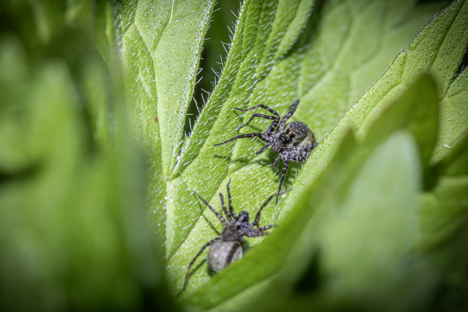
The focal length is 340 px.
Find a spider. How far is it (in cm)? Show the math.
Pixel: (230, 235)
Opposite edges: (178, 295), (283, 192)
Size in the image = sqrt((283 - 178)^2 + (295 - 192)^2) = 147 px
Real size: about 1.7 cm
Depth = focal length * real size / size in the image = 340 * 1.7 / 147 = 3.9 cm
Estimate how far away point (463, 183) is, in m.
0.02
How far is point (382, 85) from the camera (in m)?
0.03
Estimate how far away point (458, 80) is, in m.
0.03
